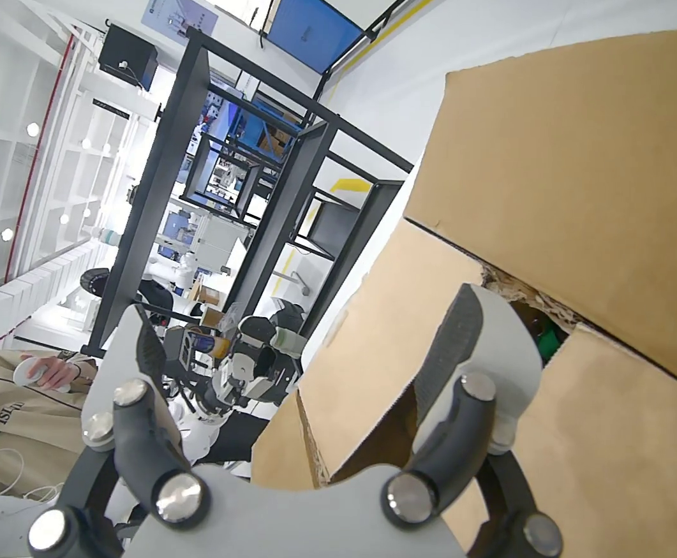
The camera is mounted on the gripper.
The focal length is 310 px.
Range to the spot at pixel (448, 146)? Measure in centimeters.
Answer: Estimated at 24.6cm.
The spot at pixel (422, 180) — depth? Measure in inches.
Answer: Close to 10.7in.
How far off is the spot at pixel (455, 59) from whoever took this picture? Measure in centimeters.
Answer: It's 179.4cm away.
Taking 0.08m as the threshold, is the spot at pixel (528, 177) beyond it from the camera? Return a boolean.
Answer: true
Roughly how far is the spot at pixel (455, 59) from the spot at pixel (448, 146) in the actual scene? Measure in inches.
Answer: Approximately 80.3in.
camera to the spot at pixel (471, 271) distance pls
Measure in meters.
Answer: Around 0.212m.
